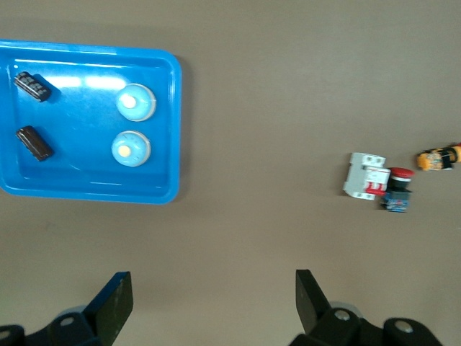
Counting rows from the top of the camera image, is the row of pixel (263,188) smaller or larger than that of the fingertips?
smaller

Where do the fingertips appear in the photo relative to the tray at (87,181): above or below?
below

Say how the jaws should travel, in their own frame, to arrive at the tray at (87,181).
26 centimetres to the left; 0 centimetres up; 36 centimetres forward

